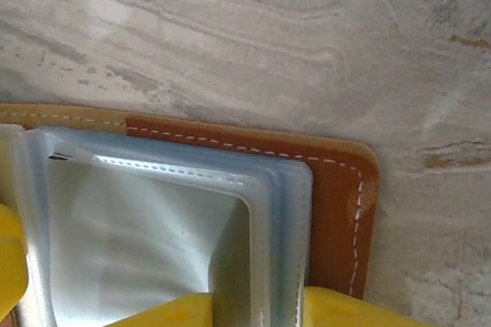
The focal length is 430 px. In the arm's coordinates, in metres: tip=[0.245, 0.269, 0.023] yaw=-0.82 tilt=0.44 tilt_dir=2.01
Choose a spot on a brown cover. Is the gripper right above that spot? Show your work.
Brown cover: at (344, 165)
Going straight down, the gripper lands at: (257, 310)
Gap right in the image: about 0.016 m
Gap up in the image: about 0.033 m
Image right, in the arm's axes = (cos(yaw), sin(yaw)) = (cos(-0.82), sin(-0.82)) = (0.682, -0.731)
Image up, in the arm's axes = (-sin(yaw), cos(yaw)) = (0.731, 0.682)
Move = gap right * image right + gap up * image up = 0.016 * (0.682, -0.731) + 0.033 * (0.731, 0.682) = (0.035, 0.011) m
Target = tip + move = (0.245, 0.269) + (0.035, 0.011) = (0.280, 0.280) m
Length of the move = sqrt(0.035^2 + 0.011^2) = 0.037 m
Lined up (within 0.02 m)? 0.037 >= 0.02, so no
